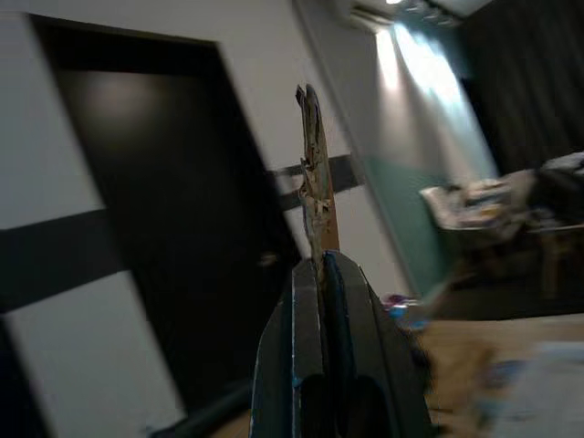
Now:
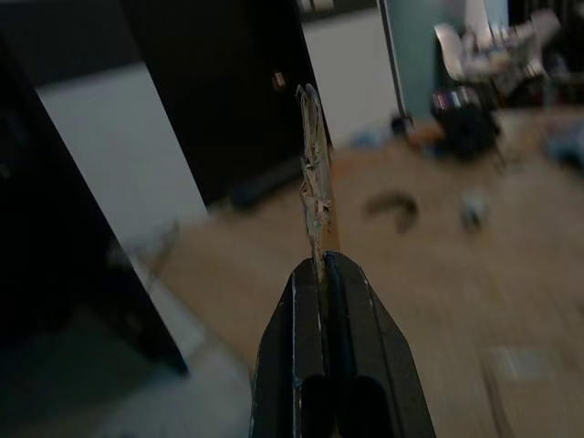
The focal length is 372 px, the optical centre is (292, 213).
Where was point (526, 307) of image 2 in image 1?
out of view
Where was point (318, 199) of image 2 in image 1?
moved
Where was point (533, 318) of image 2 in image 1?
out of view
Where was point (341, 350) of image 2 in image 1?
on the gripper
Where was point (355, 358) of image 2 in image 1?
on the gripper
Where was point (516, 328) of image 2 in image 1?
out of view
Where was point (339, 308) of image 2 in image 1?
on the gripper
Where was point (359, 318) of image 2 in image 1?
on the gripper
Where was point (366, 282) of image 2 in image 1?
on the gripper
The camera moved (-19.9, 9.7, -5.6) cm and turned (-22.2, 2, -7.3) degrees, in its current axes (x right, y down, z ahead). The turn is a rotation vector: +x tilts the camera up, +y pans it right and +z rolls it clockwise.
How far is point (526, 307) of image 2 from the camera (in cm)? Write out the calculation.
Same point in image 1: out of view, so can't triangulate
Estimated depth ~ 27.9 cm
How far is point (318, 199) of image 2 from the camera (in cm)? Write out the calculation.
Same point in image 1: it moved, so can't triangulate
Estimated depth ~ 11.0 cm
